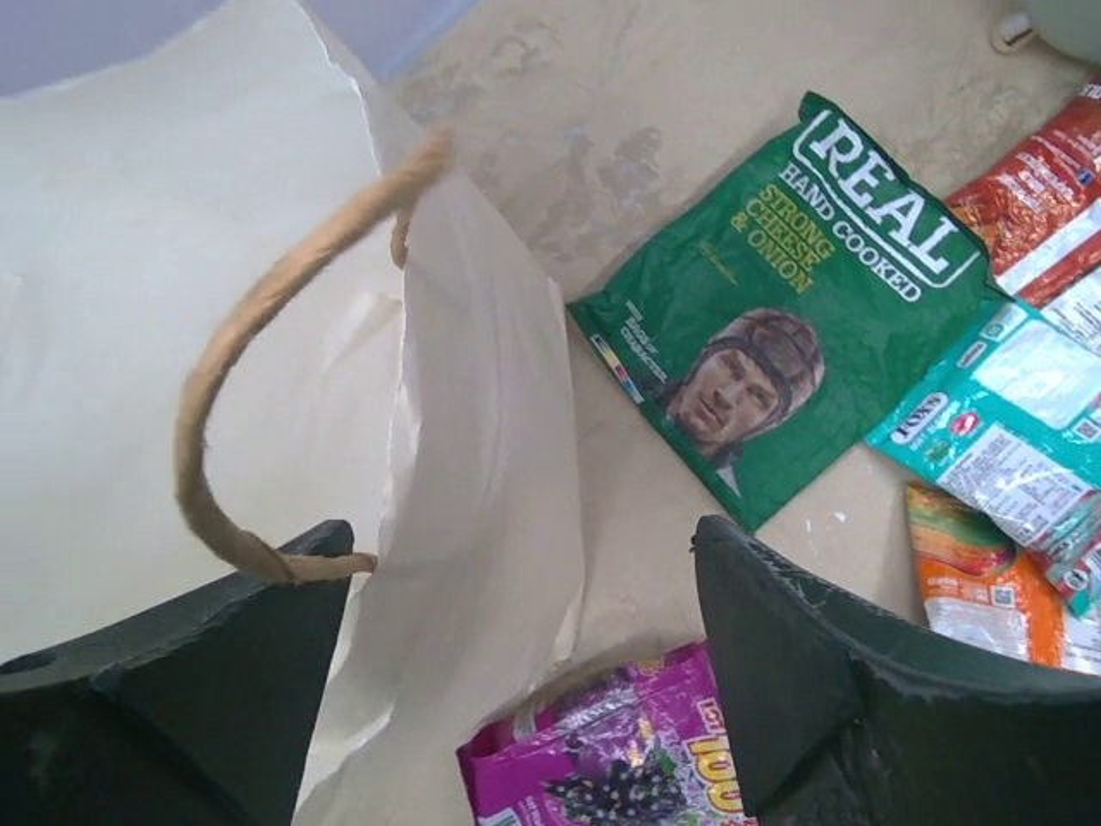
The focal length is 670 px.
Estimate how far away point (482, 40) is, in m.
0.529
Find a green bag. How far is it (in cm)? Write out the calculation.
Pixel: (775, 322)
Opposite edges: (655, 426), (921, 189)
Size in the image = sqrt((921 - 655)**2 + (426 - 189)**2) = 356 px
Physical size ~ 23.0 cm
Depth = focal length * physical size / size in the image = 670 * 23.0 / 356 = 43.3 cm
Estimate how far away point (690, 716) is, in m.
0.380
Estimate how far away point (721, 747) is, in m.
0.377
